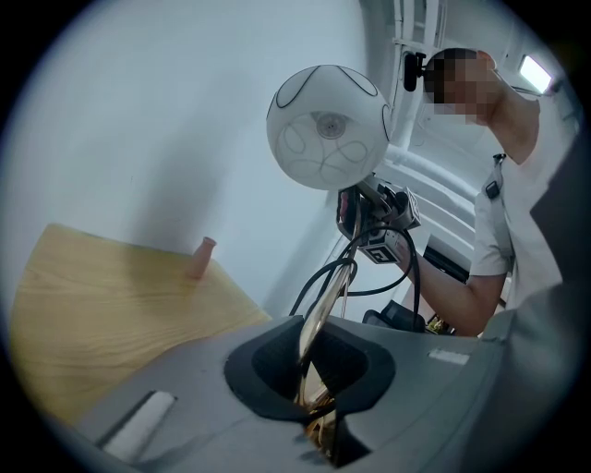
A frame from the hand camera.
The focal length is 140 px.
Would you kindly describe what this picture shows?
A fisheye view shows a person in a white short-sleeved top beside a round white globe with dark curving lines above a gold-coloured rod, with a wood-grain surface holding a small pinkish-brown vase-like object to the left.
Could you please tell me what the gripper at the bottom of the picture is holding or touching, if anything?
A shiny gold-coloured rod runs through the black opening at the bottom, but it isn't clear whether the gripper is actually holding it.
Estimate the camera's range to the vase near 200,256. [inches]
14.4 inches
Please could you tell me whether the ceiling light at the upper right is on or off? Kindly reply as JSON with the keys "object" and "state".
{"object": "ceiling light", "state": "on"}
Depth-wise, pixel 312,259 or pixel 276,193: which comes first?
pixel 276,193
